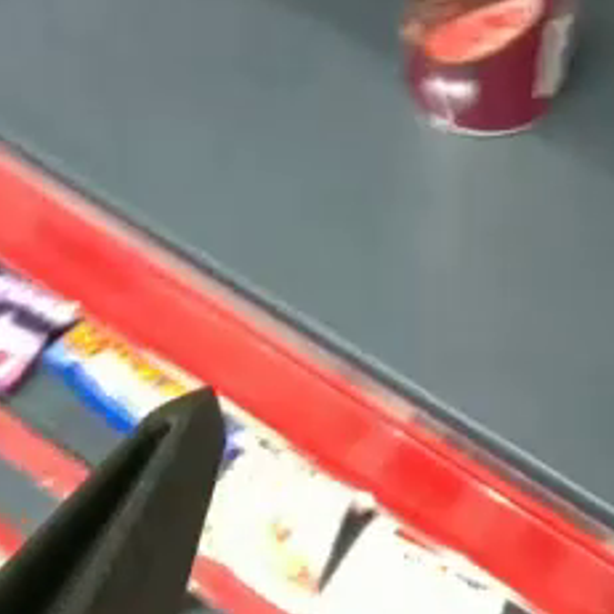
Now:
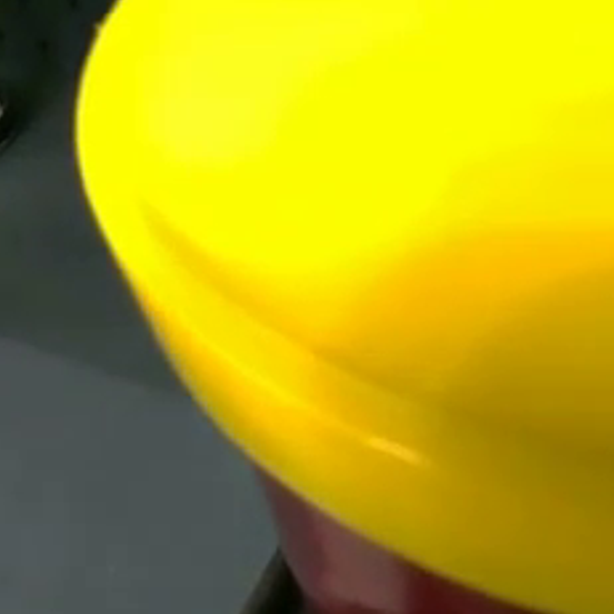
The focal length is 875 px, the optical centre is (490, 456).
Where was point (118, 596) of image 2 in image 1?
[122, 57]
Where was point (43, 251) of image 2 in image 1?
out of view
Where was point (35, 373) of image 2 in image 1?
out of view
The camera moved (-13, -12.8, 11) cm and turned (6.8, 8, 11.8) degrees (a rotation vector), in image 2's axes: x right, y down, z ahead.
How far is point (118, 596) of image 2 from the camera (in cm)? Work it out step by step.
Match in image 1: (122, 57)
Lens distortion: too large to triangulate
Depth by eye ~ 24.8 cm
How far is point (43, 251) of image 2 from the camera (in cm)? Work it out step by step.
Match in image 1: out of view, so can't triangulate
Depth by eye ~ 33.4 cm
